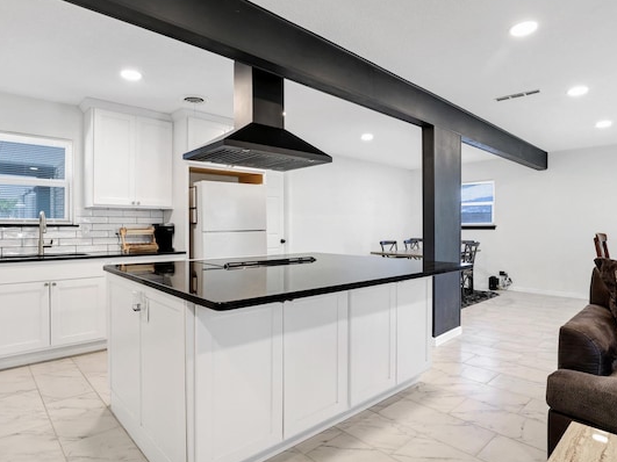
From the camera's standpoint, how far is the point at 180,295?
61.7 inches

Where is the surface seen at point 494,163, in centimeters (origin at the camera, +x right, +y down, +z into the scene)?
(349, -128, 739)

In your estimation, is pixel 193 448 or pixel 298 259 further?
pixel 298 259

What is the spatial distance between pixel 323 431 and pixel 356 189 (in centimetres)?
569

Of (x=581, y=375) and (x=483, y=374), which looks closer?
(x=581, y=375)

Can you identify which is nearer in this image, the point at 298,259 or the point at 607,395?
the point at 607,395

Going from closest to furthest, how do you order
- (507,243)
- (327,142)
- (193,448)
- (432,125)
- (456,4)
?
(193,448) → (456,4) → (432,125) → (327,142) → (507,243)

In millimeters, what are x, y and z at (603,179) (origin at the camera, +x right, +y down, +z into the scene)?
(4616, -809, 6182)

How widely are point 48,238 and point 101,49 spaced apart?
6.91 feet

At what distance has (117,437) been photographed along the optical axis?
2178 millimetres

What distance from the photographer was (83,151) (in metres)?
4.10

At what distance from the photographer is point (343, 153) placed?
7.00 meters

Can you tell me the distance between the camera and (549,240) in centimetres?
673

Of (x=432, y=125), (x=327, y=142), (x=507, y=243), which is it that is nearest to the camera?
(x=432, y=125)

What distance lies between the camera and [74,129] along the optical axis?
406cm

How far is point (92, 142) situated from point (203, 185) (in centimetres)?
114

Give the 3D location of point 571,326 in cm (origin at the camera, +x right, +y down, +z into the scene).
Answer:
(129, 47, 194)

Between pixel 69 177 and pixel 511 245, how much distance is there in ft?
22.9

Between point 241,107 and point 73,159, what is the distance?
2.57 meters

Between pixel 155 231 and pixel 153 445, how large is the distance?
9.31 feet

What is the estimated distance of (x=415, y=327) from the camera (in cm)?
272

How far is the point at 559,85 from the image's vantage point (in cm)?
350

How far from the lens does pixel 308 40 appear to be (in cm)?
251
